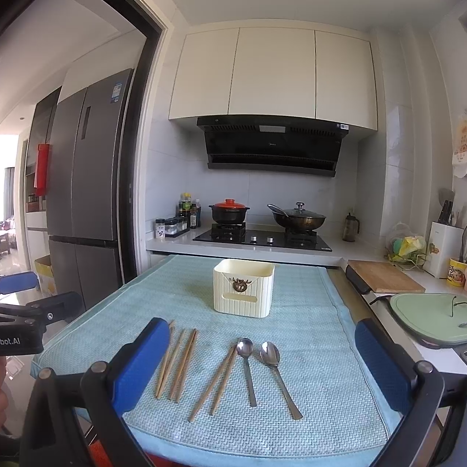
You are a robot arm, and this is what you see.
Input: How much is the distance from the red-lidded black pot @ (x=229, y=211) to the box @ (x=243, y=283)? (Unit: inches) Round it.
Output: Looks like 30 inches.
Input: Do you know how wide the red-lidded black pot is? (Unit: inches) Round it.
Output: Around 8 inches, I'd say.
Input: Estimate the box @ (x=243, y=283)'s real width, not how big it looks in the image. (Unit: inches) Round it.
Output: 6 inches
Input: depth from camera for the red-lidded black pot
(Unit: inches) Round it.
Output: Estimated at 50 inches.
Input: what's the real distance the grey fridge @ (x=85, y=141) to the wooden board @ (x=384, y=277)
(Unit: inches) Round it.
Output: About 68 inches.
